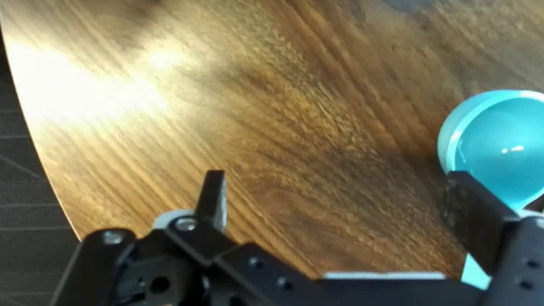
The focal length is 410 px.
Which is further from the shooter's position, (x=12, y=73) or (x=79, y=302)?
(x=12, y=73)

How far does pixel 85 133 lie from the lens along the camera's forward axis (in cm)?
23.0

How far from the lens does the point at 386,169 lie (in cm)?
24.2

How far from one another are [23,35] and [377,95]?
0.202m

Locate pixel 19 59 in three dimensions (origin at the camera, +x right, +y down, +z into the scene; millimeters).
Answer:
(-142, -52, 222)

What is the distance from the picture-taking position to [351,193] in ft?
0.800

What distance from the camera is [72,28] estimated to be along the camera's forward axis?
0.721 ft

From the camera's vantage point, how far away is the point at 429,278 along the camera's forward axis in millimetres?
100

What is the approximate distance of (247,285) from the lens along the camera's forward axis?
0.280 ft

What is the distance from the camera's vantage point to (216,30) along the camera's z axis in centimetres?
22.3

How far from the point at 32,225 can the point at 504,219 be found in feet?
5.042

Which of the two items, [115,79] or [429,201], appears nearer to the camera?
[115,79]

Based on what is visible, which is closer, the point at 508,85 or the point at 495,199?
the point at 495,199

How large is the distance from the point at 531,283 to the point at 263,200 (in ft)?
0.540

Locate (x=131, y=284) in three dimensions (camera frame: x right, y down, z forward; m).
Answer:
(-0.036, 0.034, 0.103)

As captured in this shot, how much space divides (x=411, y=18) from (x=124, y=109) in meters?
0.169

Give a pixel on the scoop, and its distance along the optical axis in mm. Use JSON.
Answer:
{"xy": [511, 142], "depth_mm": 229}

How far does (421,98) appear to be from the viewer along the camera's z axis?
23.6 centimetres
